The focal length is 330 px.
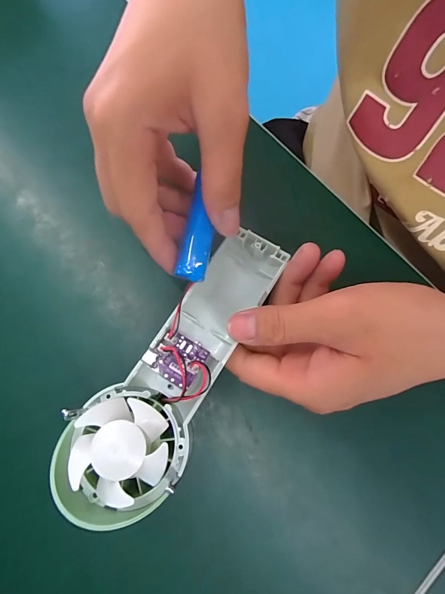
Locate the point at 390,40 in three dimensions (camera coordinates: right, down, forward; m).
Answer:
(0.089, -0.136, 0.176)

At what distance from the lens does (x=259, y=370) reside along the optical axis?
0.182 meters

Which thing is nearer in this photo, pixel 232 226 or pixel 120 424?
pixel 120 424

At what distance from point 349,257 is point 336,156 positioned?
96mm

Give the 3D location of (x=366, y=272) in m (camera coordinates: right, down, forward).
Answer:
(0.110, -0.019, 0.253)

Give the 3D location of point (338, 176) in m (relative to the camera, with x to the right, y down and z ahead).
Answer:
(0.099, -0.102, 0.282)

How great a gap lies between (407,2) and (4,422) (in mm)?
527

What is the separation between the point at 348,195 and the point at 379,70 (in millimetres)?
97

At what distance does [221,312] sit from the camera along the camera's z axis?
206mm

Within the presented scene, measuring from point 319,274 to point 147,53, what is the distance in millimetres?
137

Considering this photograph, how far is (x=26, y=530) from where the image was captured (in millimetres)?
365

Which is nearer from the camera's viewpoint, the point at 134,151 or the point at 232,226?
the point at 134,151

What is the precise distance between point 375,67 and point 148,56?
0.130m

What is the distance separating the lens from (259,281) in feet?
0.687

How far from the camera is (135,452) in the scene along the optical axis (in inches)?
6.15

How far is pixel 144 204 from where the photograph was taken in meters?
0.164

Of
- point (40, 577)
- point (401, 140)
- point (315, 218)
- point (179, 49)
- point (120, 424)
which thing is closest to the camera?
point (179, 49)

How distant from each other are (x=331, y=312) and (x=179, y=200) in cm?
11.6

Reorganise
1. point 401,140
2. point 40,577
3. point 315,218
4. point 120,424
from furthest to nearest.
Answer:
point 40,577
point 315,218
point 401,140
point 120,424

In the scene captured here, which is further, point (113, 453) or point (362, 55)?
point (362, 55)

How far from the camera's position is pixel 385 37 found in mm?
175

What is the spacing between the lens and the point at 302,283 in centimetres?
20.4

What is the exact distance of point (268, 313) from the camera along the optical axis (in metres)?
0.176
